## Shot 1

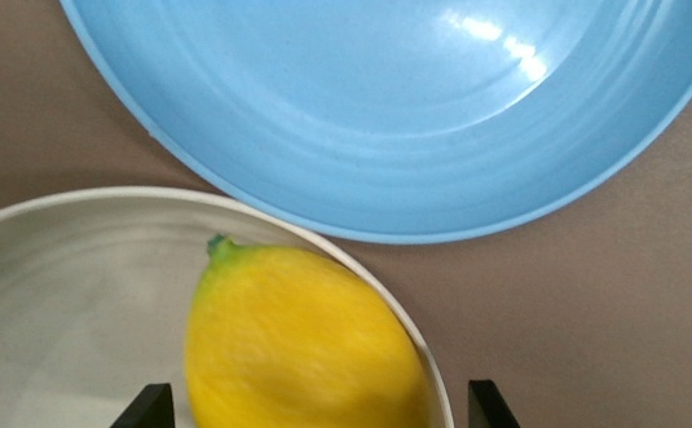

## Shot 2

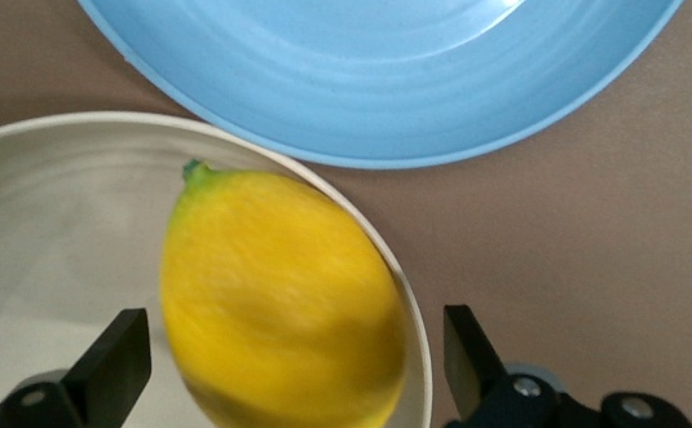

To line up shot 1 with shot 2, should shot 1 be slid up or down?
Up.
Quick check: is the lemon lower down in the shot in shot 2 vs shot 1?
No.
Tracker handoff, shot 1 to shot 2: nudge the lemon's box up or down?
Up.
